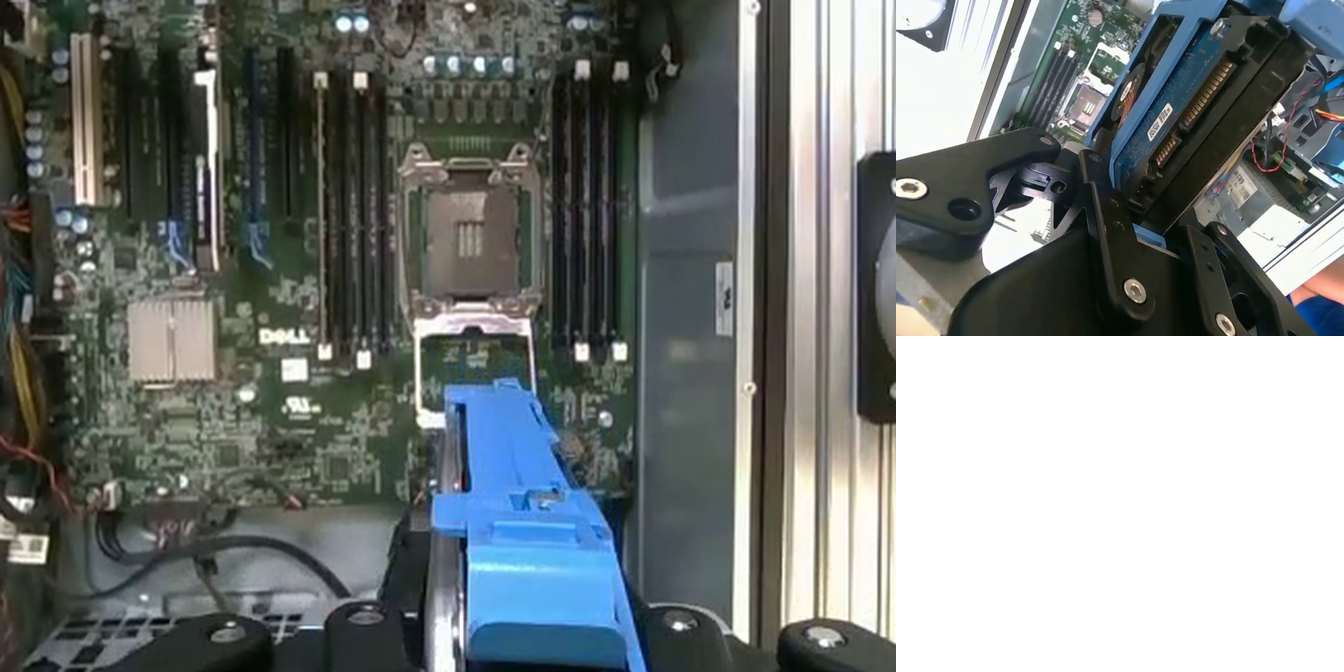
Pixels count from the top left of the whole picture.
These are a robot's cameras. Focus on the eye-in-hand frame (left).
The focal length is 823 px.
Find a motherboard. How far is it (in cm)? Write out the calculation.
Pixel: (333, 223)
Endpoints: (45, 231), (632, 210)
Apparent size = sqrt((632 - 45)^2 + (231 - 210)^2) = 587 px
True size ≈ 31.3 cm
Distance from the camera = focal length * true size / apparent size = 823 * 31.3 / 587 = 43.9 cm
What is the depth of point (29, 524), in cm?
40.0
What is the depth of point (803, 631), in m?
0.11
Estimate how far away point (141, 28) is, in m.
0.43
